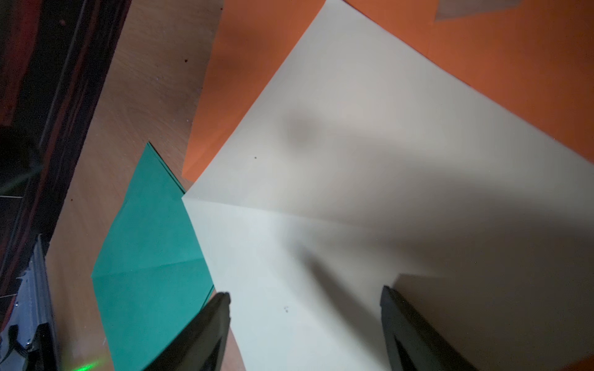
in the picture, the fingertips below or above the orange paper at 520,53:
below
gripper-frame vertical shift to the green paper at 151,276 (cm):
7.9 down
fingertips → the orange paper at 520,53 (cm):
13.5
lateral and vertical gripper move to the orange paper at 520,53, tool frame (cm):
8.9 to the right / 9.5 up
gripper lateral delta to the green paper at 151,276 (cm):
14.8 to the left
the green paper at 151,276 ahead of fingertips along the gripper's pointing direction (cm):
8.0
